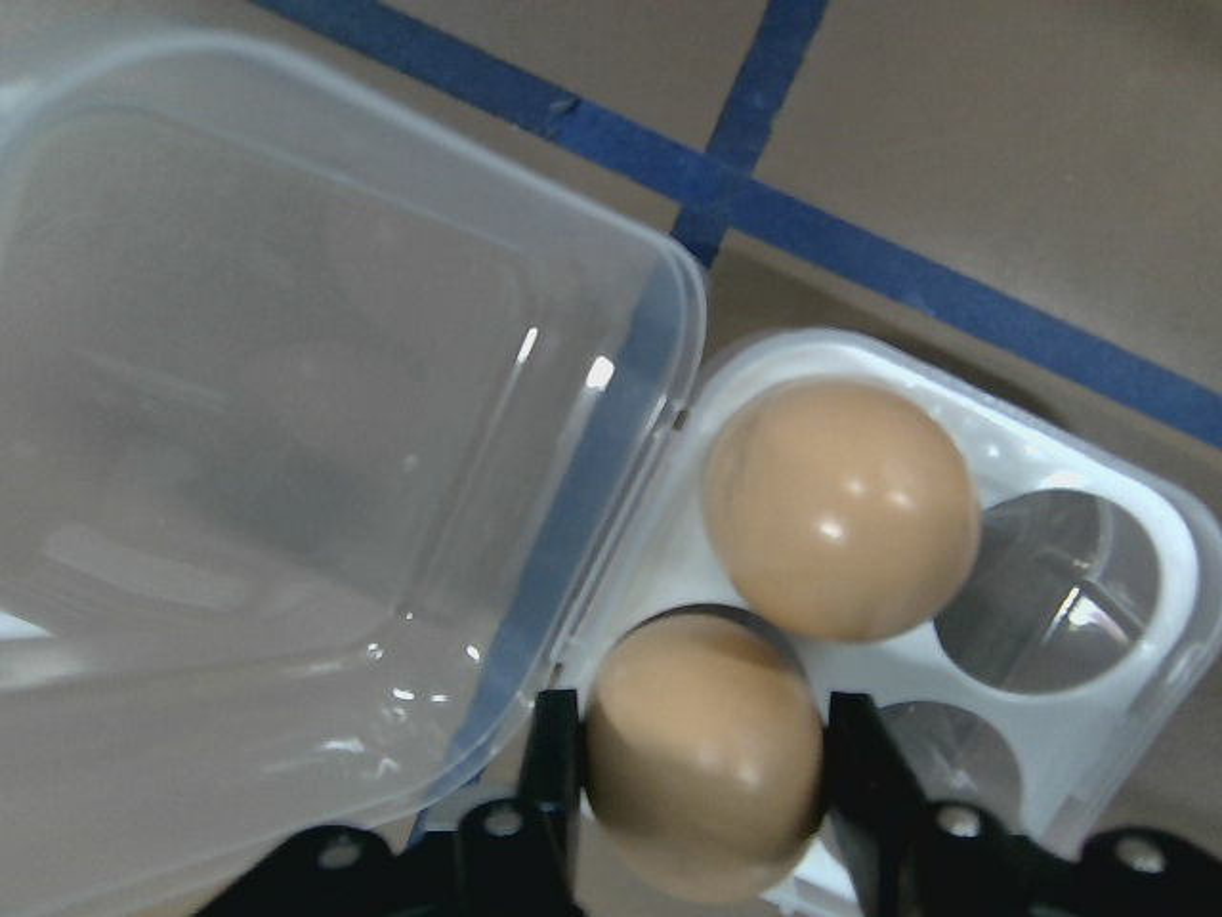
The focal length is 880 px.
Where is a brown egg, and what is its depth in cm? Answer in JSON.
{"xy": [842, 507], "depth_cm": 12.1}
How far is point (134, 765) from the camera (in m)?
0.195
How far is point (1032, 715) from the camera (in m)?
0.165
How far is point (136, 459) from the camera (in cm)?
17.4
